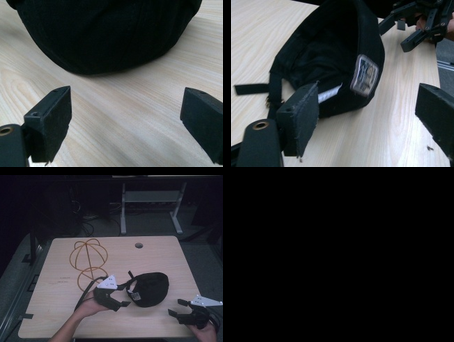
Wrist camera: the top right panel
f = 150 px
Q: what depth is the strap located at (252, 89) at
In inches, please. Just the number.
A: 9.7
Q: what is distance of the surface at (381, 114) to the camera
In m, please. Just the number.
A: 0.223
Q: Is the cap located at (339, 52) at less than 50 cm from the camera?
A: Yes
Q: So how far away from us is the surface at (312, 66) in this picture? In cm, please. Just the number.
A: 25.5
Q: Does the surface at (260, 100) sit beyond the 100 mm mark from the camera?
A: Yes
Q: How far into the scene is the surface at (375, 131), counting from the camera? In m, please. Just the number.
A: 0.206
